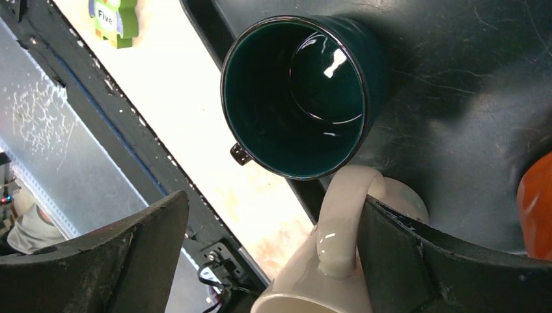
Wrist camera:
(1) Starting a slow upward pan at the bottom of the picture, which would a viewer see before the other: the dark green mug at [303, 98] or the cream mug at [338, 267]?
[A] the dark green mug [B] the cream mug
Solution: B
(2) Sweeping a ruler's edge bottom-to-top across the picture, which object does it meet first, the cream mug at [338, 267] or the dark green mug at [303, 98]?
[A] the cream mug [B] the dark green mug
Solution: A
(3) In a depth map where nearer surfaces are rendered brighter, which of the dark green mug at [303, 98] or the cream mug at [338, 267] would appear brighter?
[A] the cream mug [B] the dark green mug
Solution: A
